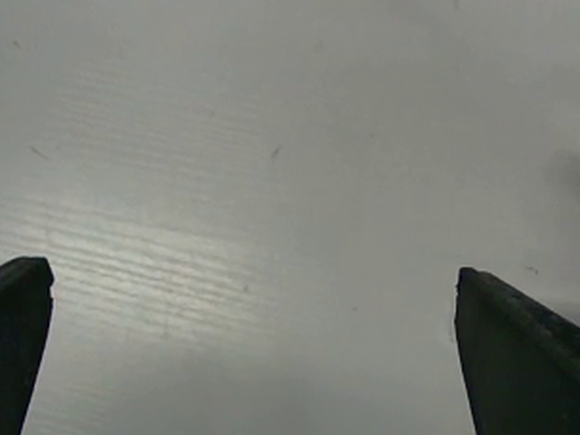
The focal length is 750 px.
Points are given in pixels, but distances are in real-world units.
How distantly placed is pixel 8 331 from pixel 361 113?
27.9 centimetres

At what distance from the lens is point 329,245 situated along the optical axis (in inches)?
14.62

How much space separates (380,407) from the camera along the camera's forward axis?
36.2 centimetres

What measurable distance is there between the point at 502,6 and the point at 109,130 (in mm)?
220

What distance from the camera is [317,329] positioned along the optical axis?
364 millimetres

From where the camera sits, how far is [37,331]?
0.144 meters

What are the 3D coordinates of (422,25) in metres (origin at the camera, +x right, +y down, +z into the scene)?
(0.070, -0.102, 0.397)

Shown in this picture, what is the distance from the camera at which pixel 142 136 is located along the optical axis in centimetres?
36.8

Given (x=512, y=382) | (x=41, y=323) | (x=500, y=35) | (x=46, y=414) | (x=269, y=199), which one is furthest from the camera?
(x=500, y=35)

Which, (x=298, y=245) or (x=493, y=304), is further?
(x=298, y=245)

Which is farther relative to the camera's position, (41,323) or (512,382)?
(41,323)

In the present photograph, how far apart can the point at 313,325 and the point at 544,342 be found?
26.5cm

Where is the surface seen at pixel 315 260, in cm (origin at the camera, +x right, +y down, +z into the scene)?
(1.3, 2.1, 36.9)

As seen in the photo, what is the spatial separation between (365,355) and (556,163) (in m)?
0.143

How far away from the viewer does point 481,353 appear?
0.131 meters

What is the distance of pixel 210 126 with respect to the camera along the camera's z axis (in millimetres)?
374

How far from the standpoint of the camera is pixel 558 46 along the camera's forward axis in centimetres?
40.5

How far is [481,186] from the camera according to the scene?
38.6cm

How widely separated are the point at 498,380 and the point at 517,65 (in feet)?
1.025

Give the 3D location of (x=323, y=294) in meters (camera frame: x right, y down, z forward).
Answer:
(0.016, 0.037, 0.367)

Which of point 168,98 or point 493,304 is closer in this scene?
point 493,304

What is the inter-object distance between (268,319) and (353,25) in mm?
159

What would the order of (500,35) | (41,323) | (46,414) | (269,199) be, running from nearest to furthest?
(41,323) → (46,414) → (269,199) → (500,35)
